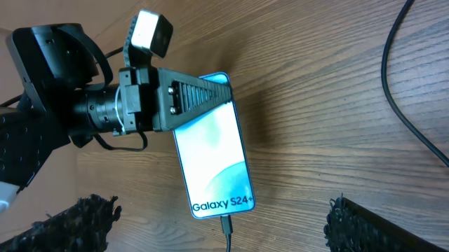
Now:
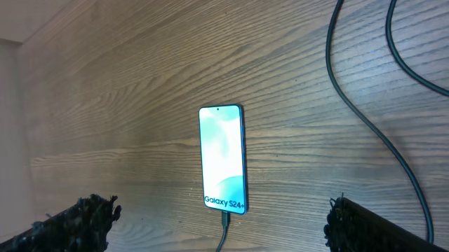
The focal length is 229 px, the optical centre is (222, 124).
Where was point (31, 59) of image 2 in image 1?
hidden
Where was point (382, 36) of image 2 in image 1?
[447, 58]
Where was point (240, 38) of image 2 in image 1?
[287, 54]
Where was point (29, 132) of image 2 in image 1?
hidden
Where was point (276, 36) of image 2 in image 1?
[326, 53]
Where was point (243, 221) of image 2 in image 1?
[278, 237]
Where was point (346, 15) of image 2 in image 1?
[406, 34]
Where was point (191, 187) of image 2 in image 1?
hidden
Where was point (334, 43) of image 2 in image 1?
[390, 63]
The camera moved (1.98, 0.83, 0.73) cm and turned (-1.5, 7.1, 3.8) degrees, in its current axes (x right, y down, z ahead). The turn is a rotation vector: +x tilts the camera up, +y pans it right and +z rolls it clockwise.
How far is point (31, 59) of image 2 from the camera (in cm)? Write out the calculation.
Match in image 1: hidden, so can't triangulate
Estimated depth ≈ 71.4 cm
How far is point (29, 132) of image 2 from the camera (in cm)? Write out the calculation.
Match in image 1: hidden, so can't triangulate
Estimated depth ≈ 76.4 cm
